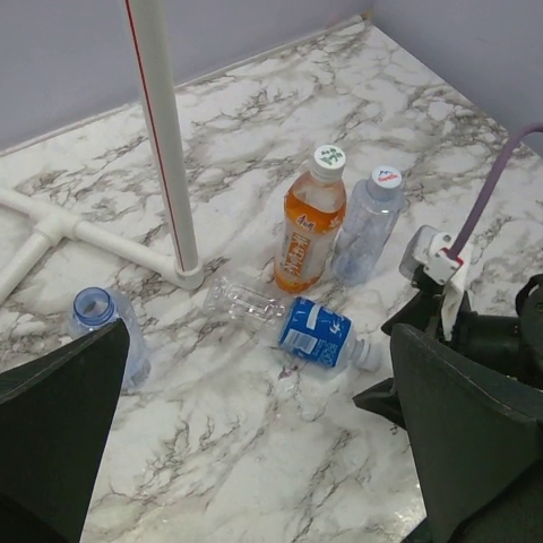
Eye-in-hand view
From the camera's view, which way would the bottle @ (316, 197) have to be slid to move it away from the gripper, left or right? right
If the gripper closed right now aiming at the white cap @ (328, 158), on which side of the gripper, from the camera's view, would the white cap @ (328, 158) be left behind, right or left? right
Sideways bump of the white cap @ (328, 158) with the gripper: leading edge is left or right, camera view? right
